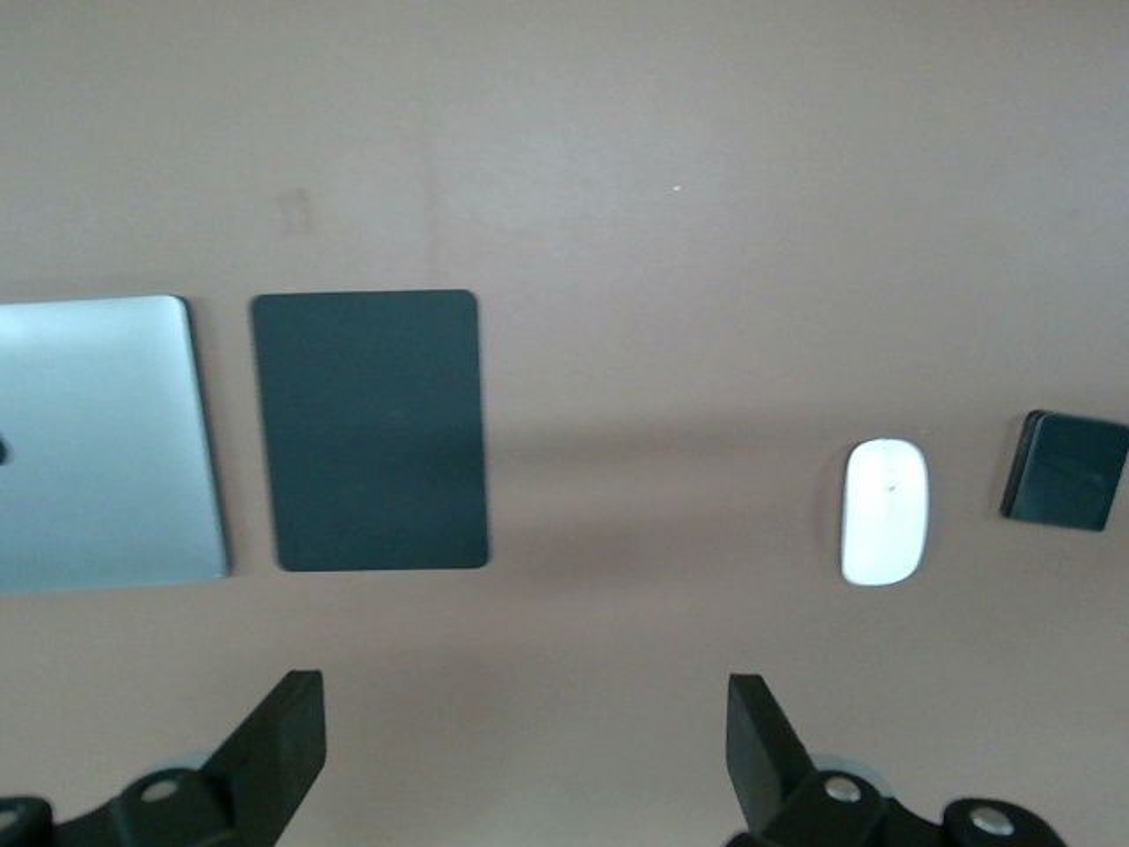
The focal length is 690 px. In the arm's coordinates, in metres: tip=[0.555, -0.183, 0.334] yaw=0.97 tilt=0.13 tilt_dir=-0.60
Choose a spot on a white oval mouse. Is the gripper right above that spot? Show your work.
White oval mouse: at (882, 512)
Spot straight below the gripper: (555, 415)
Gap right in the image: about 0.239 m
Gap up in the image: about -0.074 m
Image right, in the arm's axes = (cos(yaw), sin(yaw)) = (cos(0.97), sin(0.97)) = (0.565, 0.825)
Image up, in the arm's axes = (-sin(yaw), cos(yaw)) = (-0.825, 0.565)
Move = gap right * image right + gap up * image up = 0.239 * (0.565, 0.825) + (-0.074) * (-0.825, 0.565) = (0.196, 0.155) m
Goal = tip + move = (0.555, -0.183) + (0.196, 0.155) = (0.751, -0.028) m
Length of the move = sqrt(0.196^2 + 0.155^2) = 0.250 m
Lined up (within 0.02 m)? 0.250 >= 0.02, so no
